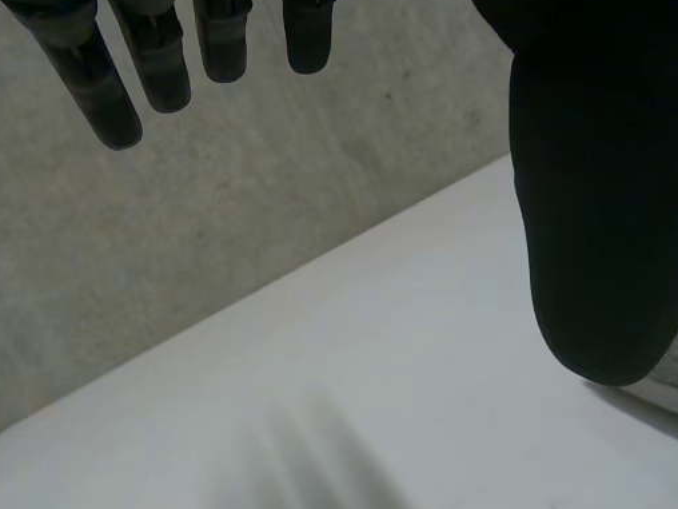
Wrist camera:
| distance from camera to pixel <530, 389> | 290 millimetres |
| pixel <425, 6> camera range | 716 millimetres |
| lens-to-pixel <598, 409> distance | 256 millimetres |
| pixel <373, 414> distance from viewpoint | 328 millimetres |
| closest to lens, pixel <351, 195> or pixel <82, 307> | pixel <82, 307> |
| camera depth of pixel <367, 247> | 660 millimetres |
